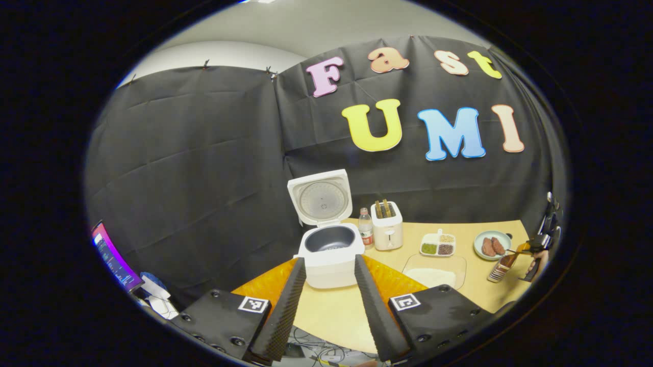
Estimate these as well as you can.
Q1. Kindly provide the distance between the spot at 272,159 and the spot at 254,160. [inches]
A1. approx 6.4 inches

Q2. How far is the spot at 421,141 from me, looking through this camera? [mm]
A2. 802 millimeters, roughly.

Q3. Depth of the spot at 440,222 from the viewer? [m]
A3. Roughly 0.894 meters.

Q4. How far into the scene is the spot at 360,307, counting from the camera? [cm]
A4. 41.1 centimeters.

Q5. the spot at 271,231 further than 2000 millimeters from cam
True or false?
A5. False.

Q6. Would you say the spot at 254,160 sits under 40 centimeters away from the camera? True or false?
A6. False.

